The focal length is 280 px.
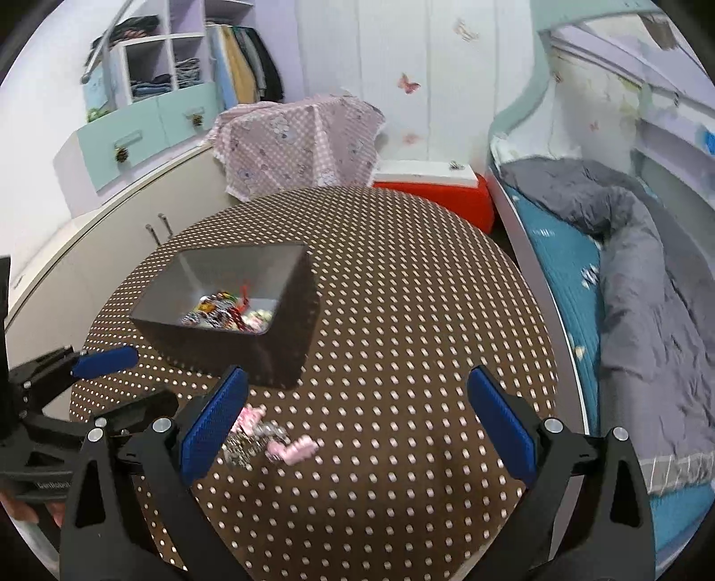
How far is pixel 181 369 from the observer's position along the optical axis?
0.210 metres

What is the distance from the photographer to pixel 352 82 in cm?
126.8

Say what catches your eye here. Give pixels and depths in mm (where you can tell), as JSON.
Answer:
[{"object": "pink checked cloth", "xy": [294, 143], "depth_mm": 919}, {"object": "silver metal tin", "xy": [286, 308], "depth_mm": 178}, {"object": "brown dotted round table", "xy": [402, 277], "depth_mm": 274}, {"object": "grey duvet", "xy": [647, 286]}, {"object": "chain", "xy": [267, 439]}]

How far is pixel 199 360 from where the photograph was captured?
0.619ft

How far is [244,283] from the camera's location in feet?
0.835

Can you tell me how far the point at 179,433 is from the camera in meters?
0.063

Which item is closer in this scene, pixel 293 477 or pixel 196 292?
pixel 293 477

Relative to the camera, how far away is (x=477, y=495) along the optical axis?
0.123 metres

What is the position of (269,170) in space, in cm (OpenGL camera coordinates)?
(-35.7, 49.8, -101.7)

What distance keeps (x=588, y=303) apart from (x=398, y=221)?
2.047 ft

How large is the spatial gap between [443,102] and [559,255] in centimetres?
110.8

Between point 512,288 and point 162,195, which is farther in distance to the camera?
point 162,195

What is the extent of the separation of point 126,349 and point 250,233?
25.8cm

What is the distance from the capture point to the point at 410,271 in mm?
280

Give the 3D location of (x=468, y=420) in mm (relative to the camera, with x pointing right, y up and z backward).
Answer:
(77, -88, -163)

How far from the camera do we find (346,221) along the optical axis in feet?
1.206

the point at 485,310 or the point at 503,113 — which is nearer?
the point at 485,310

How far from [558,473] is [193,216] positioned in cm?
113.8
